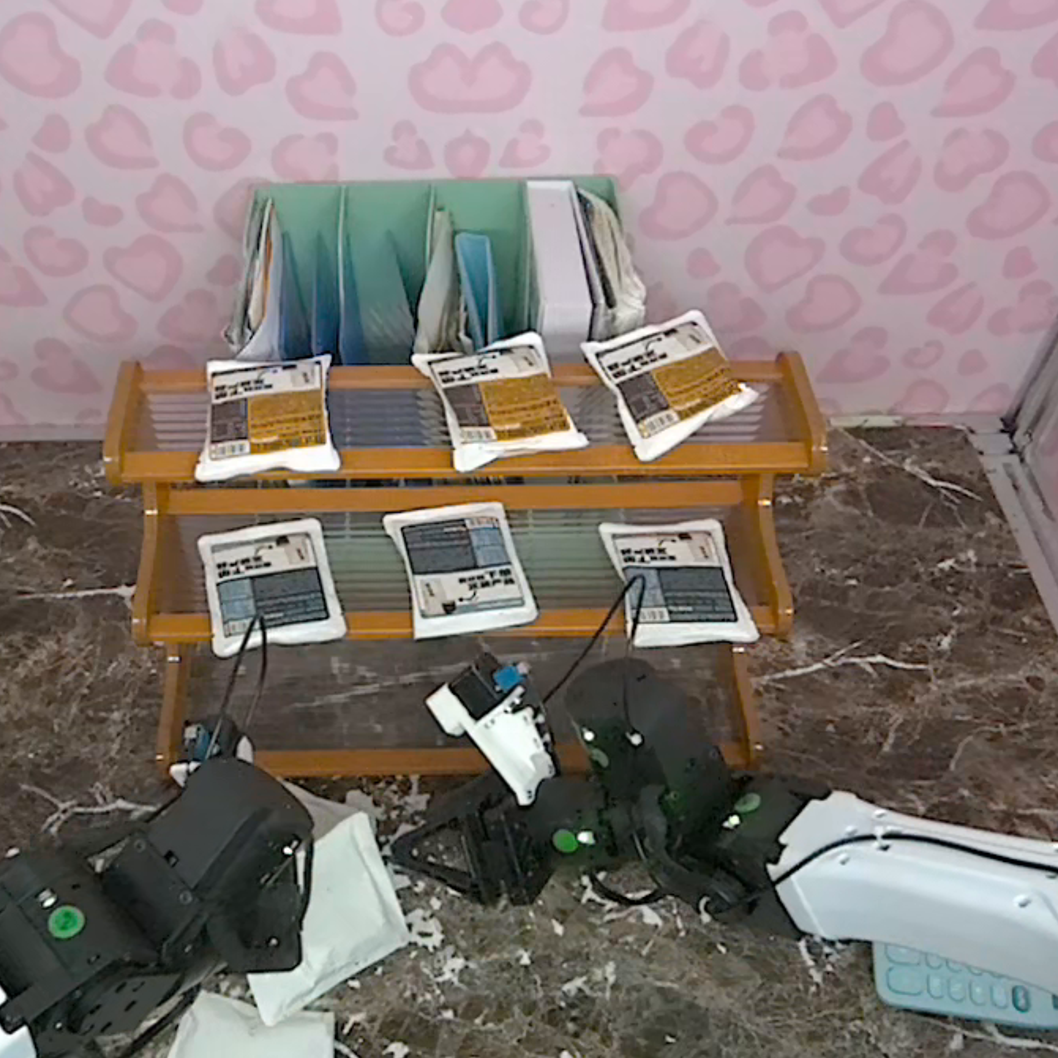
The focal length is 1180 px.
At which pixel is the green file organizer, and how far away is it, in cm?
(371, 269), 110.6 cm
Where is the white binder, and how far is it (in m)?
(553, 218), 1.038 m
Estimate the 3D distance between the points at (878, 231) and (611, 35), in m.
0.330
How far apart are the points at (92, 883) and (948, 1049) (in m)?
0.639
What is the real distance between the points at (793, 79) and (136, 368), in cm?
59.6
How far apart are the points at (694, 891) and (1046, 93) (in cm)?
76.3
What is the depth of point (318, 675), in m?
1.042
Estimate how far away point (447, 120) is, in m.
1.019
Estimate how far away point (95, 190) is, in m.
1.064
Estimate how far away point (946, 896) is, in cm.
53.8
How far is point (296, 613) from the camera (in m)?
0.880
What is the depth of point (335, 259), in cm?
108.0
